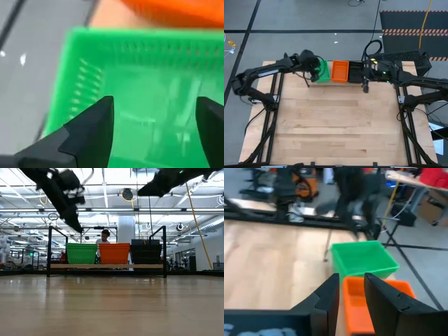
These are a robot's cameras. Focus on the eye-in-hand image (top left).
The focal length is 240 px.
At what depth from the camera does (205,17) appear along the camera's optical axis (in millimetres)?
172

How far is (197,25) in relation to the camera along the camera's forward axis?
19.5cm

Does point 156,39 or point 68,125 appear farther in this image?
point 156,39

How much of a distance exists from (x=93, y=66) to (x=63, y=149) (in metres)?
0.167

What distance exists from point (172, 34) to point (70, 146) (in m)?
0.127

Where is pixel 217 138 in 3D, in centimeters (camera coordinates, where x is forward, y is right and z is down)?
(8.4, 3.8, 2.0)

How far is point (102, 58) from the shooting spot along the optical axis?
0.758 ft

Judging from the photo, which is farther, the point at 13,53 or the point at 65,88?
the point at 13,53

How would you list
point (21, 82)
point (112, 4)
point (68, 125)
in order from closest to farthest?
point (68, 125)
point (112, 4)
point (21, 82)

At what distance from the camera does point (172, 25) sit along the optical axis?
23.3 centimetres

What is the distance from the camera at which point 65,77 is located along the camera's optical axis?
0.198 meters

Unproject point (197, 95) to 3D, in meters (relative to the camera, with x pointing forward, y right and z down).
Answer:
(0.214, 0.079, 0.010)

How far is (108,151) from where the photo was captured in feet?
0.304

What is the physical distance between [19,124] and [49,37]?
55.9 centimetres

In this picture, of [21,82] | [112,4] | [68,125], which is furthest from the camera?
[21,82]

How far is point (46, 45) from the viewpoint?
5.120ft

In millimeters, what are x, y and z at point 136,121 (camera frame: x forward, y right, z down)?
(231, 24, 35)

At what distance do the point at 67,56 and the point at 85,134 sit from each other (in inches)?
5.29

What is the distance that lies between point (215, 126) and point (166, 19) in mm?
158

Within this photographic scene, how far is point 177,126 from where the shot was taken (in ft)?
0.707

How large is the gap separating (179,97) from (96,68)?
84 mm

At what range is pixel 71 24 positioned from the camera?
152.4 cm

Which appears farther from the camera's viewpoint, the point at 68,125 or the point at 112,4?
the point at 112,4
